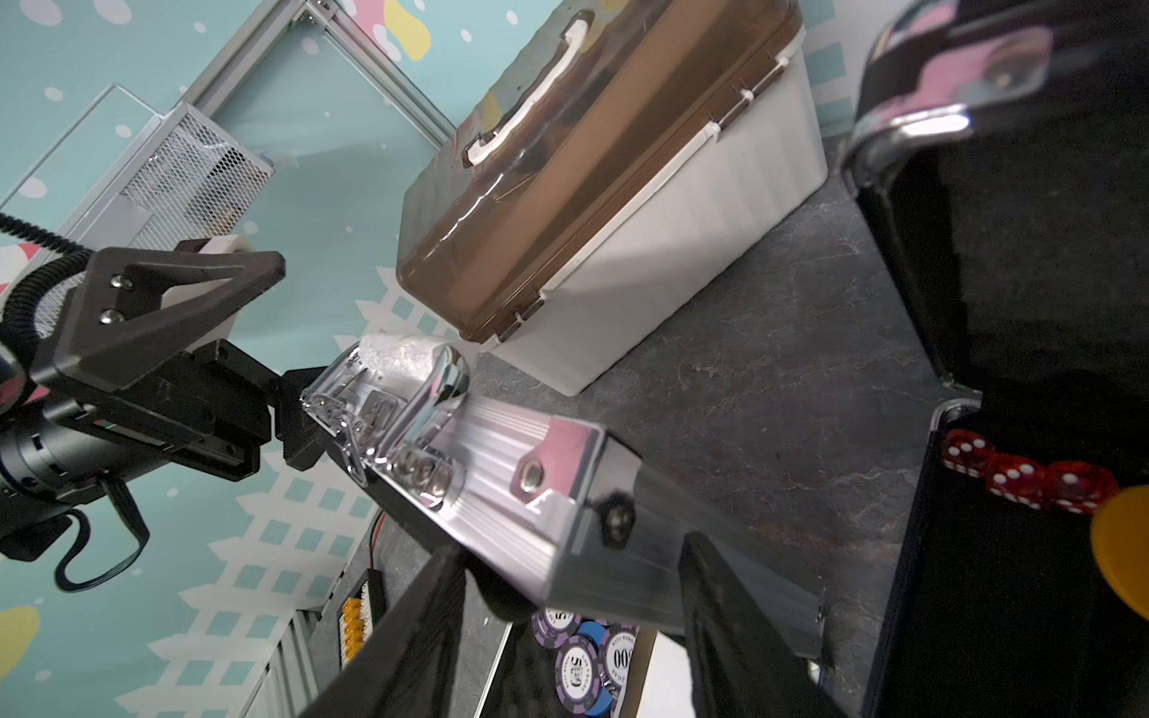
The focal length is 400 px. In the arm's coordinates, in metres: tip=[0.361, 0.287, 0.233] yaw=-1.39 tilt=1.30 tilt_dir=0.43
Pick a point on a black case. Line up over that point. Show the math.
Black case: pixel (995, 166)
Where the gripper would land: (568, 577)
Gap right in the image ~ 0.115 m
Gap up in the image ~ 0.065 m
Image right, in the arm's axes = (cos(yaw), sin(yaw)) = (cos(-1.39), sin(-1.39)) = (0.180, -0.984)
Image up, in the arm's axes = (-sin(yaw), cos(yaw)) = (0.984, 0.180)
Move = gap right * image right + gap up * image up = 0.115 * (0.180, -0.984) + 0.065 * (0.984, 0.180) = (0.085, -0.101) m
Target = tip + move = (0.361, 0.287) + (0.085, -0.101) = (0.446, 0.186) m
Length of the move = sqrt(0.085**2 + (-0.101)**2) = 0.132 m
Lined up before the move (within 0.02 m)? 0.132 >= 0.02, so no
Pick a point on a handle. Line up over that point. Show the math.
Handle: pixel (576, 33)
Where the gripper would land: (568, 577)
Gap right in the image ~ 0.024 m
Gap up in the image ~ 0.347 m
Image right, in the arm's axes = (cos(yaw), sin(yaw)) = (cos(-1.39), sin(-1.39)) = (0.180, -0.984)
Image up, in the arm's axes = (-sin(yaw), cos(yaw)) = (0.984, 0.180)
Move = gap right * image right + gap up * image up = 0.024 * (0.180, -0.984) + 0.347 * (0.984, 0.180) = (0.346, 0.039) m
Target = tip + move = (0.361, 0.287) + (0.346, 0.039) = (0.707, 0.326) m
Length of the move = sqrt(0.346**2 + 0.039**2) = 0.348 m
Lined up before the move (within 0.02 m)? 0.348 >= 0.02, so no
